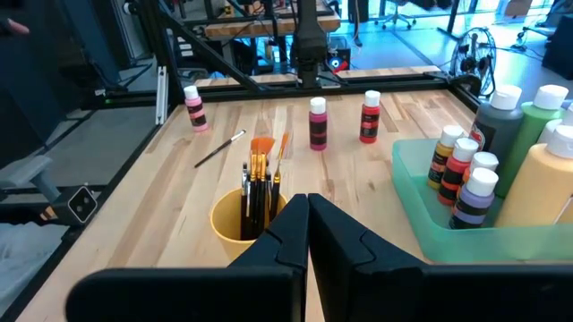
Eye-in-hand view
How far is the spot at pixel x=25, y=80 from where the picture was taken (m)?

The depth is 2.231 meters.

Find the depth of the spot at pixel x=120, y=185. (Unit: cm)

Close to 51.6 centimeters.

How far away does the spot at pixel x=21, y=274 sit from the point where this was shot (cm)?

Estimated at 55.5 centimeters.

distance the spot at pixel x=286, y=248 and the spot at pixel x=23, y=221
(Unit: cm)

roughly 94.9 centimeters

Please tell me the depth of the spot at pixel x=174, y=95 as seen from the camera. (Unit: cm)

Depth: 76.4 centimeters.

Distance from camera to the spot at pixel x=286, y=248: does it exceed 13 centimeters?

no

